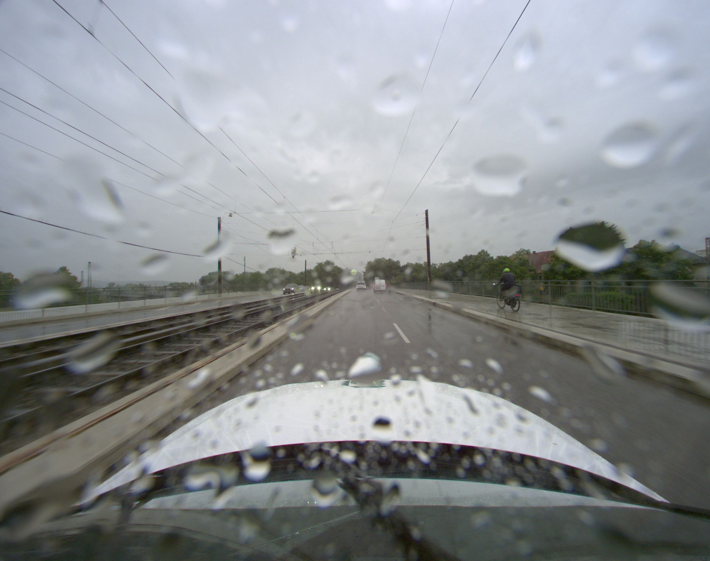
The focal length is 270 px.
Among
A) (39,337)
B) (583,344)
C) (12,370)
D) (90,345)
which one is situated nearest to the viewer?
(12,370)

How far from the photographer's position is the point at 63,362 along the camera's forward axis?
16.2 feet

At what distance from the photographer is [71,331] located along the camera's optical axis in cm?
833

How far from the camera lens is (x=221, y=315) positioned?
40.2ft

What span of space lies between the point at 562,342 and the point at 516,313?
495 centimetres

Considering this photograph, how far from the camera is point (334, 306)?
16.2 metres

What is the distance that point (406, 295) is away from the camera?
27.6m

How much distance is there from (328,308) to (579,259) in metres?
62.5

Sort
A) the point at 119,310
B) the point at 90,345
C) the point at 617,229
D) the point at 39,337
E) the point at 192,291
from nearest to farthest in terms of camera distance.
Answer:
the point at 90,345 < the point at 39,337 < the point at 119,310 < the point at 192,291 < the point at 617,229

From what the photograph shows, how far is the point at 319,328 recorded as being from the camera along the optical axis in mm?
8653

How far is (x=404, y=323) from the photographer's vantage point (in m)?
9.43

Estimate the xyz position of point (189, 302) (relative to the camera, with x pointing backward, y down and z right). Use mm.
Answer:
(-24604, 2111, -15760)

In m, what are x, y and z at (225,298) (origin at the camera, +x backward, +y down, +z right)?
(-30.95, 2.20, -15.65)

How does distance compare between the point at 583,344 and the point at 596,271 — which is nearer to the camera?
the point at 583,344

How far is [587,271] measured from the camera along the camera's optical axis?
5426 centimetres

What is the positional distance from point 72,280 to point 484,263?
117 m

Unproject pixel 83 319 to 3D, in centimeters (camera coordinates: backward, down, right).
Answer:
(-1510, 226, -1572)

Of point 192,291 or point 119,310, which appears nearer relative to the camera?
point 119,310

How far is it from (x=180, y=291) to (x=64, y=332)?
2407 cm

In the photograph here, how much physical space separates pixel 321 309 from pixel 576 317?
10.2 metres

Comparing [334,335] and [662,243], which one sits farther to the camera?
[662,243]

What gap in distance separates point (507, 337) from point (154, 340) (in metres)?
9.36

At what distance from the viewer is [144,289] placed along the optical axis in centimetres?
2490
